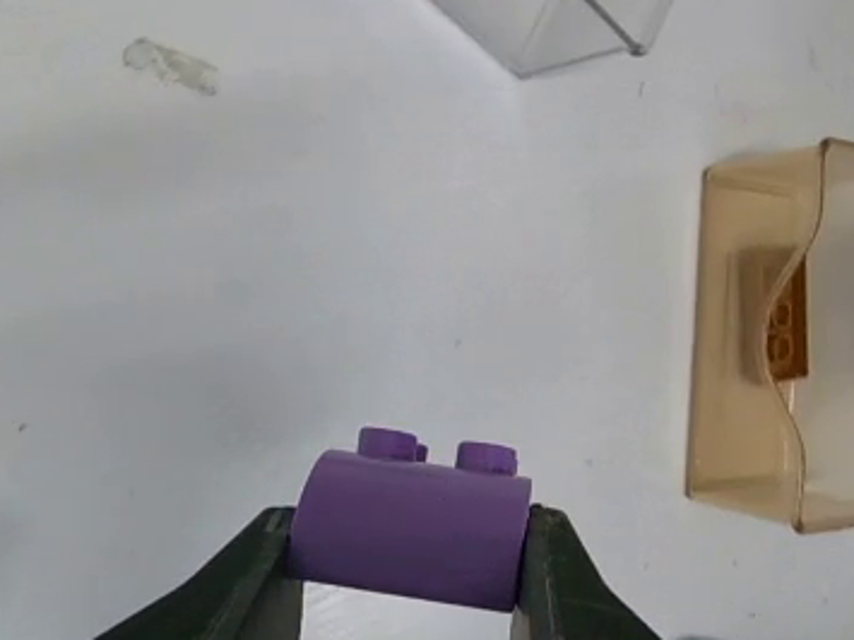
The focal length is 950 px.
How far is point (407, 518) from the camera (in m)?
0.13
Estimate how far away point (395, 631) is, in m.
0.37
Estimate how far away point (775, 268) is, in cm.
44.0
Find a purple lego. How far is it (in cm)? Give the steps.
Position in the image: (388, 523)
Endpoints: (300, 499), (522, 531)
Size in pixels = √((522 − 300)² + (531 − 499)²) = 224 px
True size ≈ 3.1 cm
Depth = focal length × true size ÷ size in pixels = 950 × 3.1 ÷ 224 = 13.1 cm
